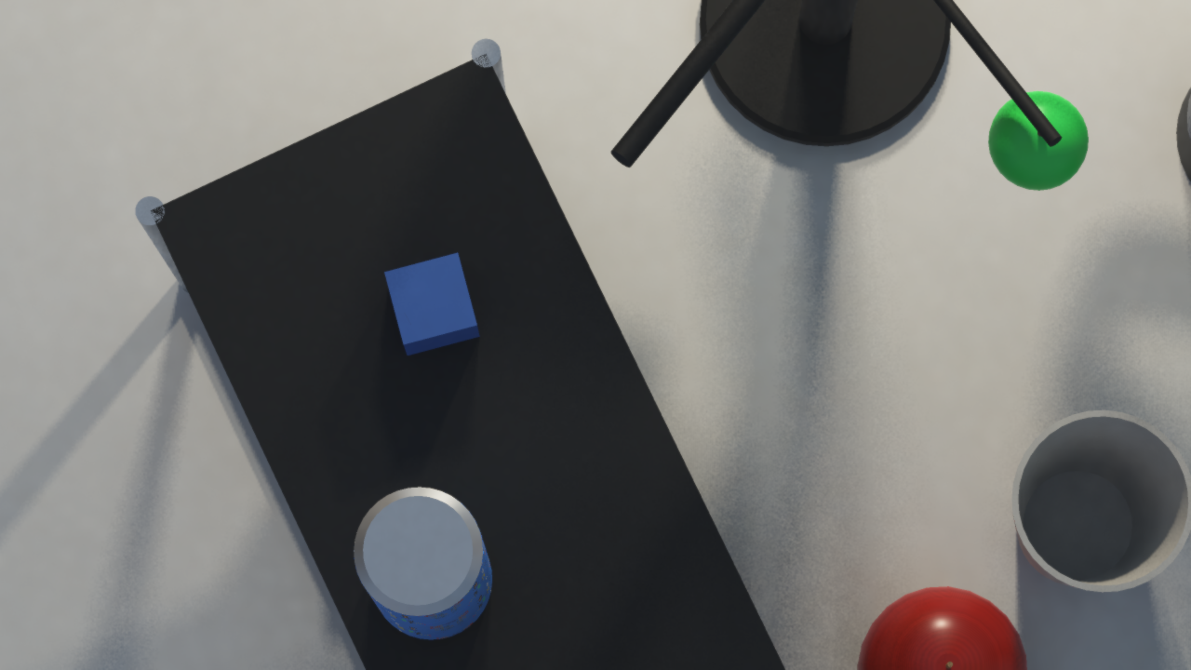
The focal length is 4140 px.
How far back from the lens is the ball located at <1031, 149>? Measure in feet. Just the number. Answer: 5.8
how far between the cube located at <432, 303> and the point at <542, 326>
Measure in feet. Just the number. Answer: 0.2
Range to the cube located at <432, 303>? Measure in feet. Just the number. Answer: 5.9
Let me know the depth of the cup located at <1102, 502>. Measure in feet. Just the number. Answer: 6.6
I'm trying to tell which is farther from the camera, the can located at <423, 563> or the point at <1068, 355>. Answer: point at <1068, 355>
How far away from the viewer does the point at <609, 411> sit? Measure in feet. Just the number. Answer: 6.0
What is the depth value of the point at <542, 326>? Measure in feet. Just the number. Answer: 6.1
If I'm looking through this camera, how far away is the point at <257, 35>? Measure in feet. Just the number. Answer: 6.8
